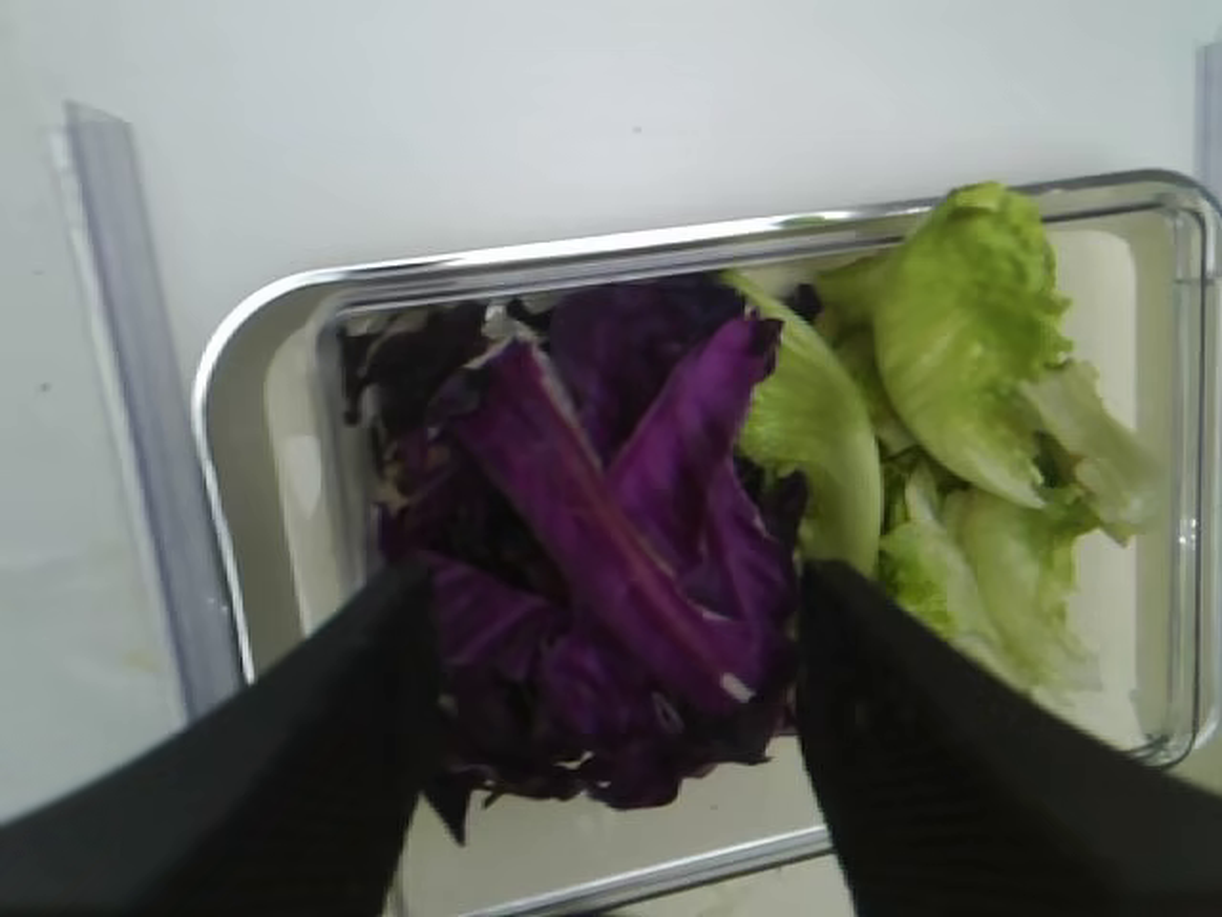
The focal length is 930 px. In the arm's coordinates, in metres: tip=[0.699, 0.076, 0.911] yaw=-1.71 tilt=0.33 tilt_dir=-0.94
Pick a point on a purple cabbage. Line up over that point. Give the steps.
Purple cabbage: at (611, 478)
Where the gripper would land: (528, 499)
Offset right in the image ≈ 0.019 m
Offset up in the image ≈ 0.003 m
Image right, in the arm's axes = (cos(yaw), sin(yaw)) = (cos(-1.71), sin(-1.71)) = (-0.139, -0.990)
Image up, in the arm's axes = (-sin(yaw), cos(yaw)) = (0.990, -0.139)
Move = offset right * image right + offset up * image up = 0.019 * (-0.139, -0.990) + 0.003 * (0.990, -0.139) = (0.000, -0.019) m
New position = tip + move = (0.699, 0.076) + (0.000, -0.019) = (0.699, 0.057) m
Length of the move = sqrt(0.000^2 + (-0.019)^2) = 0.019 m
Lined up before moving (within 0.02 m)? 0.019 < 0.02, so yes
